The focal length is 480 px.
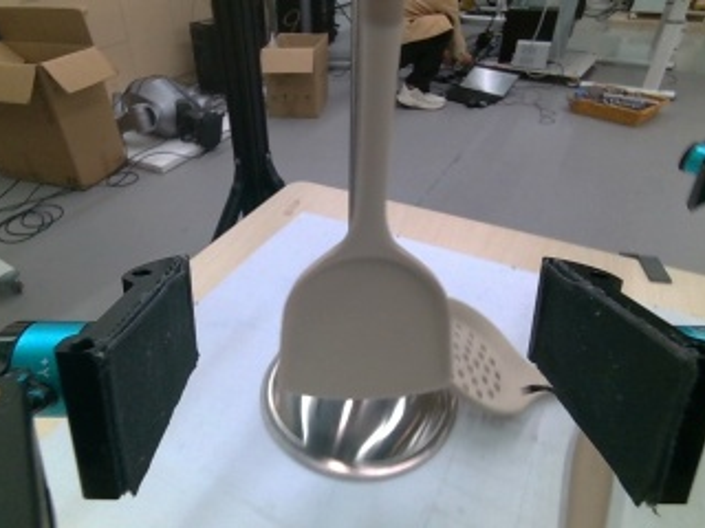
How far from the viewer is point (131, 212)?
5.947 ft

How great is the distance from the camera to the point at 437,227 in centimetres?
59.0

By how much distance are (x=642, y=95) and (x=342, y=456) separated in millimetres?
3132

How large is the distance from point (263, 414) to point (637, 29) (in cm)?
442.5

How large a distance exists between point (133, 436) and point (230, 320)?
1.217ft

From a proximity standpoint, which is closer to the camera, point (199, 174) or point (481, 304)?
point (481, 304)

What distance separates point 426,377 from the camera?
10.83 inches

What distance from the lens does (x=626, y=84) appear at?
305.5 cm

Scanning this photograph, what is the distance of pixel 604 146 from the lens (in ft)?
7.79

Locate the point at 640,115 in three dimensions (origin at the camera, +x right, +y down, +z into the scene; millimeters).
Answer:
(1445, -752, 2509)

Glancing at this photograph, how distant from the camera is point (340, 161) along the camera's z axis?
217.8 centimetres

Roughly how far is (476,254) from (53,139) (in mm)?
1889

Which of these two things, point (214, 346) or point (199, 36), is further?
point (199, 36)

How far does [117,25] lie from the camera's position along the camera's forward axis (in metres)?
2.40

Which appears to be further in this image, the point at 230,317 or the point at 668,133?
the point at 668,133

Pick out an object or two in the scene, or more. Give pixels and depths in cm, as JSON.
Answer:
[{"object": "solid turner", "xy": [369, 320], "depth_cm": 26.1}]

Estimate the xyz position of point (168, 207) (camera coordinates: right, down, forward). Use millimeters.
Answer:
(-731, -223, 1845)

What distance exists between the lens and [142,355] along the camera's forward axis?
74 mm
